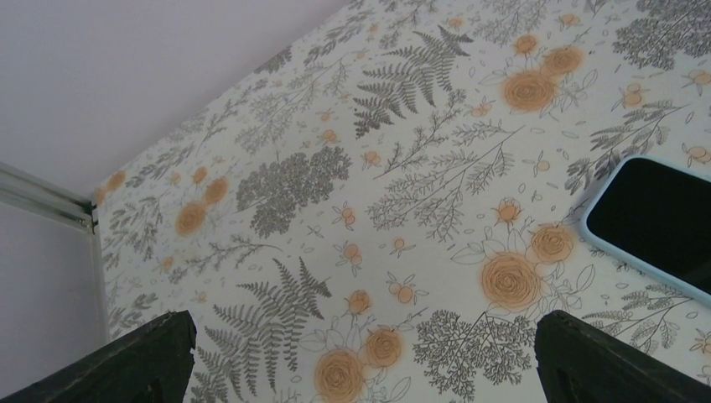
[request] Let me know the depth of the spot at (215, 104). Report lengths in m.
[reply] About 0.470 metres
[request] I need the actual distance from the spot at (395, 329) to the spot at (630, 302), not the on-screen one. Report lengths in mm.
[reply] About 157 millimetres
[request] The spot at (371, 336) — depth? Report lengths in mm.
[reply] About 279 millimetres
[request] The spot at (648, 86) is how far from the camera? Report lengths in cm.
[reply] About 28.7 centimetres
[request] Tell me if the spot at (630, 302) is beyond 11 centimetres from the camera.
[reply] Yes
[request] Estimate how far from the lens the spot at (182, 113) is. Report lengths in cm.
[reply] About 48.4 centimetres
